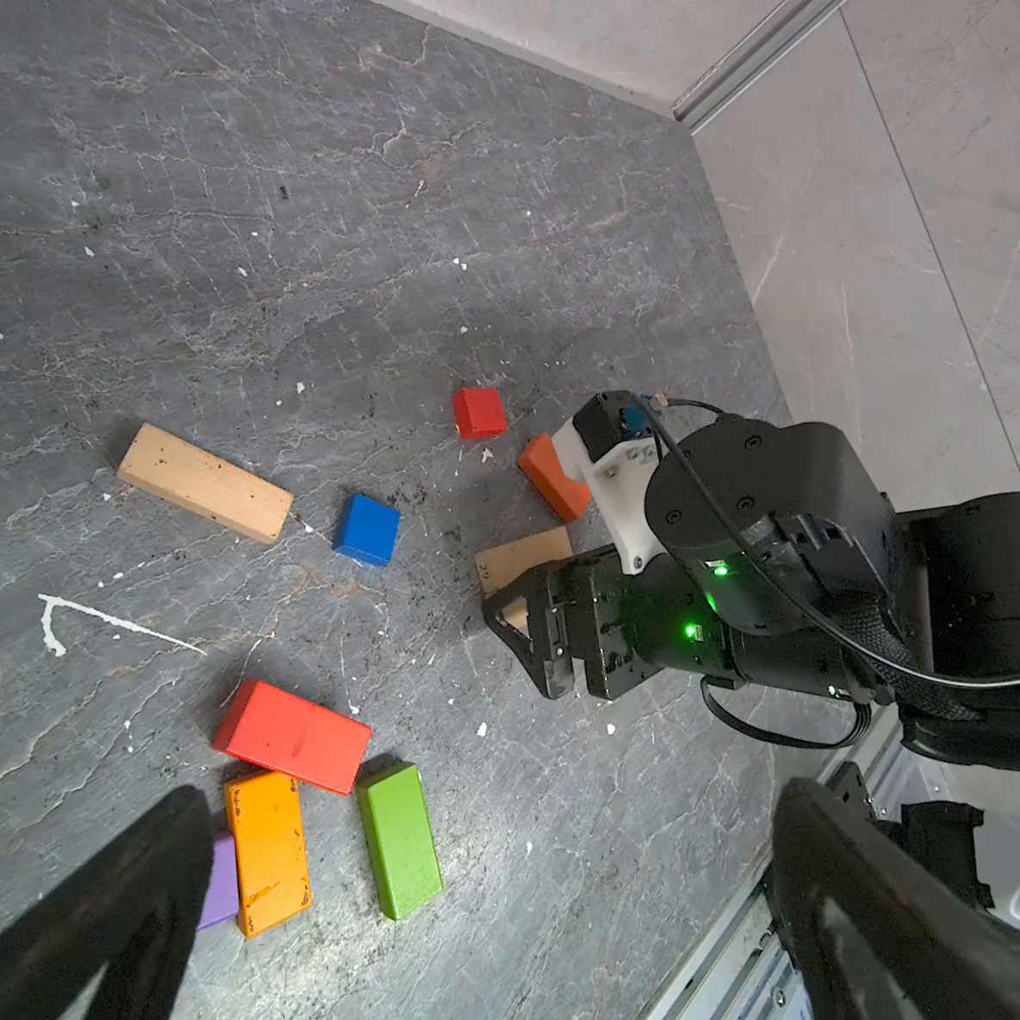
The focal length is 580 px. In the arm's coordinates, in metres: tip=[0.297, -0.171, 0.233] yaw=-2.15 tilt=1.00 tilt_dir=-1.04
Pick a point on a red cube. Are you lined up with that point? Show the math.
Red cube: pixel (480, 413)
Going straight down, the gripper lands at: (211, 773)
Offset right in the image: about 0.131 m
Offset up in the image: about 0.205 m
Image right, in the arm's axes = (cos(yaw), sin(yaw)) = (cos(-2.15), sin(-2.15)) = (-0.547, -0.837)
Image up, in the arm's axes = (-sin(yaw), cos(yaw)) = (0.837, -0.547)
Move = offset right * image right + offset up * image up = 0.131 * (-0.547, -0.837) + 0.205 * (0.837, -0.547) = (0.100, -0.222) m
Target = tip + move = (0.297, -0.171) + (0.100, -0.222) = (0.397, -0.393) m
Length of the move = sqrt(0.100^2 + (-0.222)^2) = 0.243 m
Lined up (within 0.02 m)? 0.243 >= 0.02, so no
